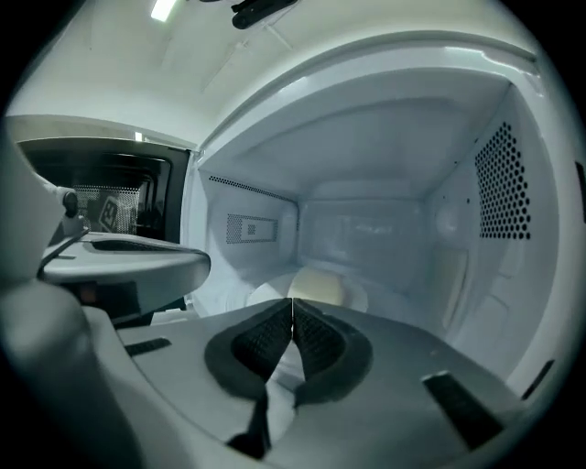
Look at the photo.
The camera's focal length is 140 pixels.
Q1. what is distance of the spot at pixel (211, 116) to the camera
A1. 1.7 meters

